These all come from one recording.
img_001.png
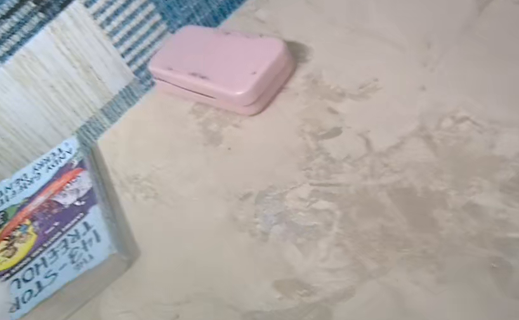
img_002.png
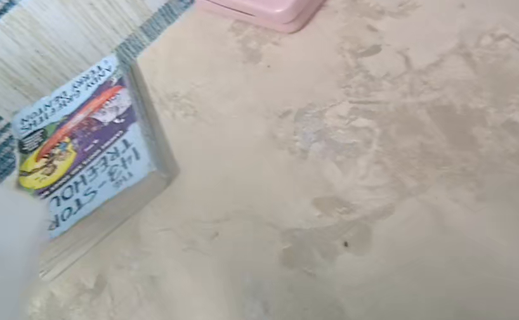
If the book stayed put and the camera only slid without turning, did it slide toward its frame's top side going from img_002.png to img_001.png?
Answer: yes
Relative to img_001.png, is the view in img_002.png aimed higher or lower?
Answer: lower
